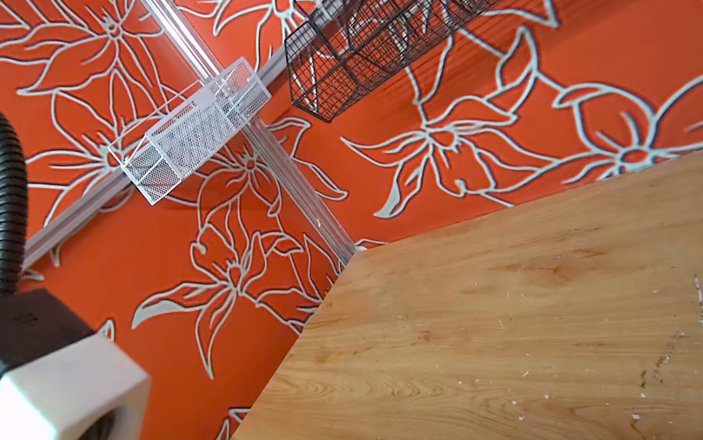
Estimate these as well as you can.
Camera-to-spot at pixel (369,118) range?
A. 78.3 cm B. 43.7 cm
A.
camera to the spot at pixel (221,218) distance pls
A. 772.8 cm B. 170.6 cm C. 363.1 cm D. 80.1 cm
D.
What's the range from the camera to the spot at pixel (178,229)?
A. 36.4 cm B. 72.9 cm
B.
Work out whether the spot at pixel (353,201) or the spot at pixel (506,87) is the more distant one.
A. the spot at pixel (506,87) B. the spot at pixel (353,201)
B.
Let me know the depth of the spot at pixel (570,353).
A. 186.7 cm B. 45.2 cm C. 91.9 cm D. 22.2 cm
B.
How far back from the lens is the spot at pixel (479,269)?
A. 38.7 cm B. 64.4 cm C. 106.9 cm
B.
Roughly how far is the spot at pixel (479,269) from the spot at pixel (369,118) in the actual scene?
A. 65.9 cm B. 310.4 cm C. 143.0 cm D. 30.3 cm
D.
